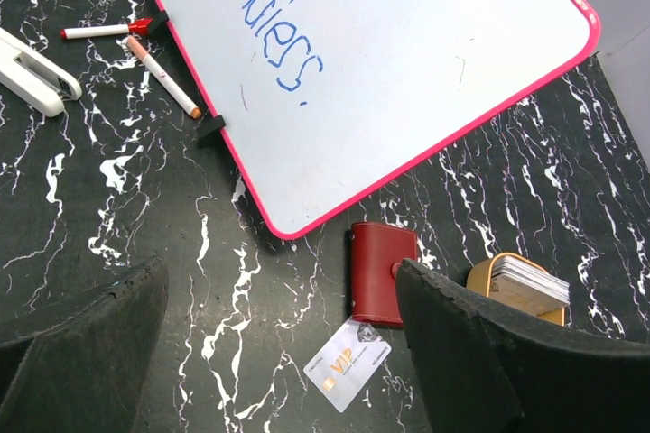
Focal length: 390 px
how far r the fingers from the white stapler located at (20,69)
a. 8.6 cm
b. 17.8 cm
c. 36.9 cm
c.
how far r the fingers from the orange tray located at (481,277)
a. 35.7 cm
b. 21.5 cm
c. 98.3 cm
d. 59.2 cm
a.
